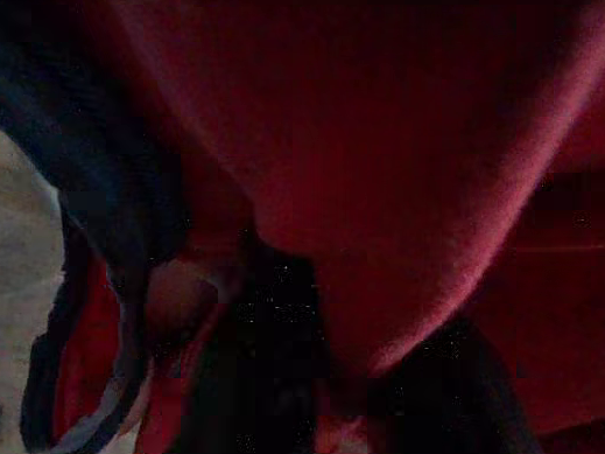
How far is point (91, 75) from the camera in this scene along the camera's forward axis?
64 millimetres

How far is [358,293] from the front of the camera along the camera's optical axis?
0.196 feet

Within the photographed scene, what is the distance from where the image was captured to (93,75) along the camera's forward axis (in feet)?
0.210

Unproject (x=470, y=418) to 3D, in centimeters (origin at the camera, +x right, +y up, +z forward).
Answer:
(2.0, -2.3, 5.8)

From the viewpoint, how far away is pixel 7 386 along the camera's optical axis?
2.172 feet

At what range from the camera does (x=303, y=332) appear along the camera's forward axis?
62 mm

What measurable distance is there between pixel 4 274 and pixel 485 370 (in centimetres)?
82.8

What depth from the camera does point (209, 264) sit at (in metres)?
0.091

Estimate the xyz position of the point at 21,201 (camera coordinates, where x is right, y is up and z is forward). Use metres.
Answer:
(-0.475, 0.044, 0.786)

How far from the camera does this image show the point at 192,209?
8.1 cm

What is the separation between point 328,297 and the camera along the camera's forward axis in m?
0.063

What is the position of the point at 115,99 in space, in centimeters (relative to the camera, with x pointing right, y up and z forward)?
(-2.7, 1.8, 6.6)

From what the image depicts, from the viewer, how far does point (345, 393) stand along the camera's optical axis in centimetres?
6.7
